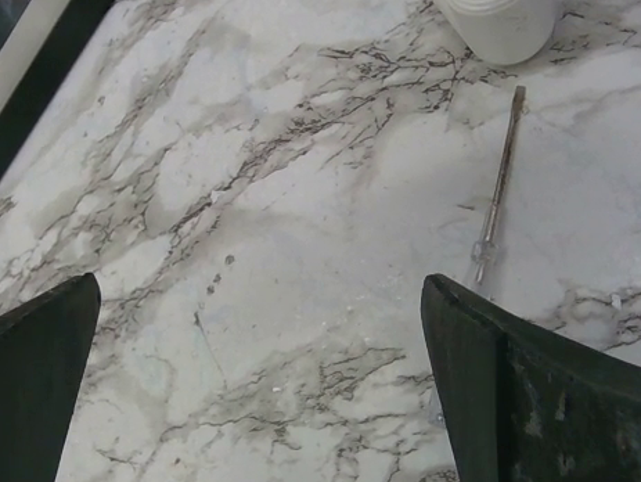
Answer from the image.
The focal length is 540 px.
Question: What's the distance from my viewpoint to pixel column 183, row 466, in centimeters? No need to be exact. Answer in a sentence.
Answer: In this image, the depth of pixel column 183, row 466 is roughly 26 cm.

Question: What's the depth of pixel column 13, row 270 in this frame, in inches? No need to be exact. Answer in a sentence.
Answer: From the lens, pixel column 13, row 270 is about 14 in away.

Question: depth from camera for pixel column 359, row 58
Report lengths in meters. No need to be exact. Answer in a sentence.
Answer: From the lens, pixel column 359, row 58 is about 0.26 m away.

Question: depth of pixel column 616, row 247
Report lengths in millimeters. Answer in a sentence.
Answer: The camera sees pixel column 616, row 247 at a depth of 197 mm.

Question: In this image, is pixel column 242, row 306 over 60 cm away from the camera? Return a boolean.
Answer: false

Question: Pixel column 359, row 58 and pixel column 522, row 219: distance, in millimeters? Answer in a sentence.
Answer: The real-world distance between pixel column 359, row 58 and pixel column 522, row 219 is approximately 111 mm.

